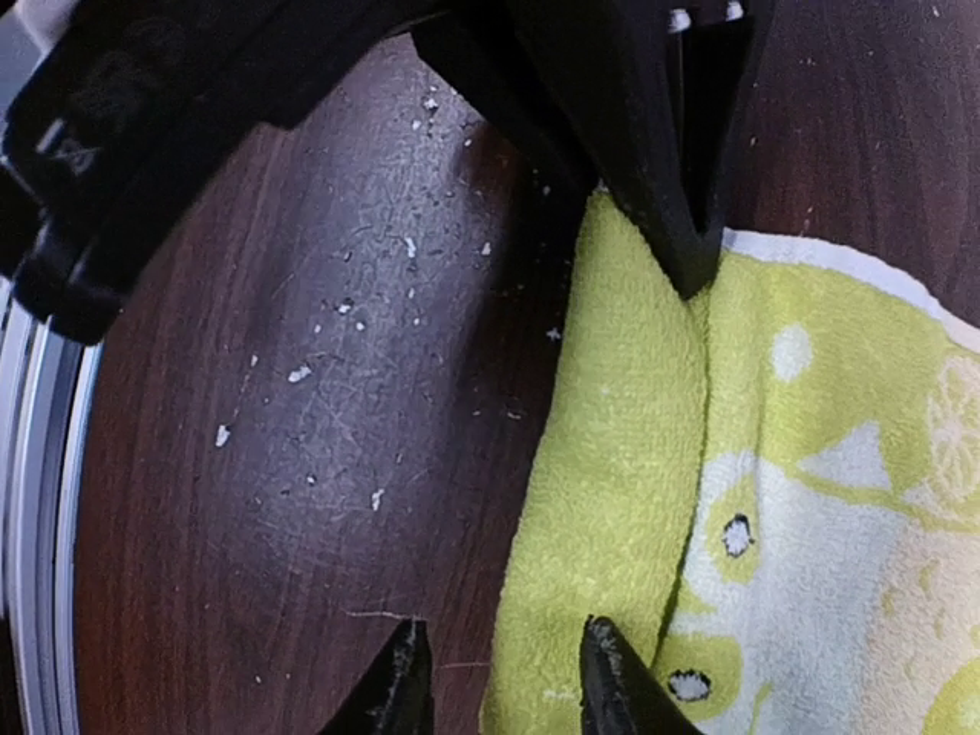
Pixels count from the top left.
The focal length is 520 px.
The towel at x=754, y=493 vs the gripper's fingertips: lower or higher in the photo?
Higher.
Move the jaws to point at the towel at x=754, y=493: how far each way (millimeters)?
Right by 59 millimeters / up by 14 millimeters.
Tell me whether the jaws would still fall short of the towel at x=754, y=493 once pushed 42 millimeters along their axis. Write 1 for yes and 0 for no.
0
